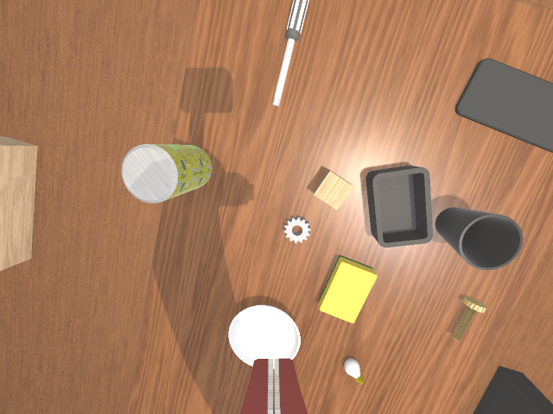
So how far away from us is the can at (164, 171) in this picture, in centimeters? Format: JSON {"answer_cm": 30.1}
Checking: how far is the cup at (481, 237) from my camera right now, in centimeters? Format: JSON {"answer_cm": 36.8}
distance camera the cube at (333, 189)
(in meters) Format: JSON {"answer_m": 0.369}
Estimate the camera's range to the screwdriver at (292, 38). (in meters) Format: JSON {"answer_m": 0.357}
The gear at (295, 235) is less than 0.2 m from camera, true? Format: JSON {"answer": false}
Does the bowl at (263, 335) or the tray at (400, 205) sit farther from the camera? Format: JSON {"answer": "bowl"}
